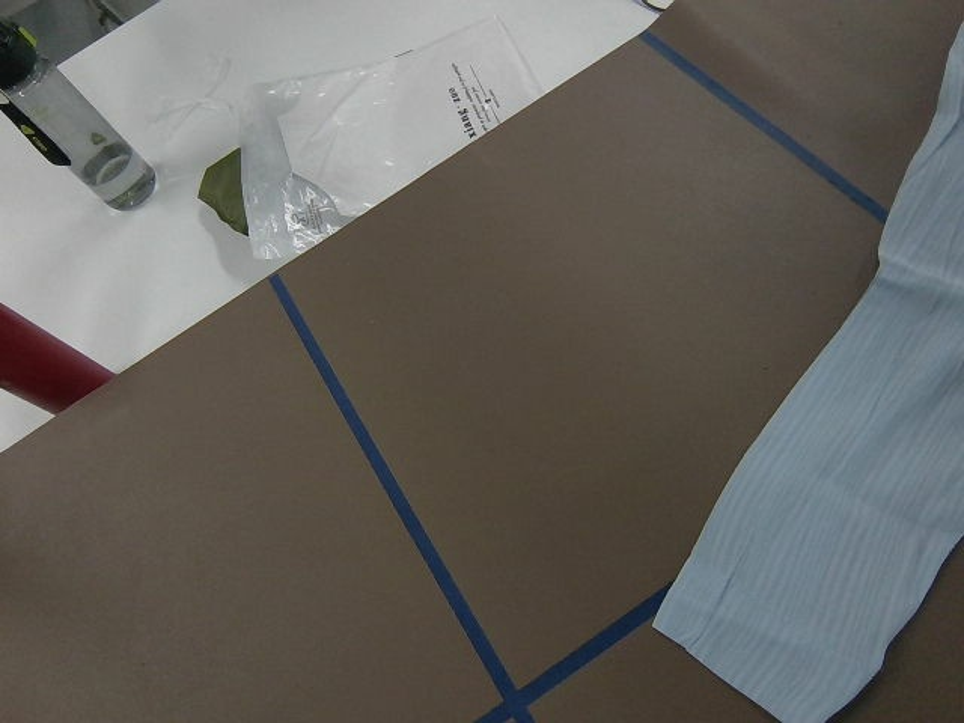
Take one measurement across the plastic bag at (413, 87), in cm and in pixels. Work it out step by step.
Physical span ≈ 36.3 cm
Endpoints: (242, 189), (506, 32)
Span in the image = sqrt((506 - 242)^2 + (189 - 32)^2) = 307 px
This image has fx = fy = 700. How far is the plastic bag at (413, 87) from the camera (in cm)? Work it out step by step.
Depth = focal length * physical span / span in the image = 700 * 36.3 / 307 = 82.8 cm
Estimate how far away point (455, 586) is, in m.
0.456
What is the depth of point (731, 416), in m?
0.464
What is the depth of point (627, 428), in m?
0.476
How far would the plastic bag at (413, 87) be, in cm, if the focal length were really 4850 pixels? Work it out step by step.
Depth = focal length * physical span / span in the image = 4850 * 36.3 / 307 = 573.5 cm
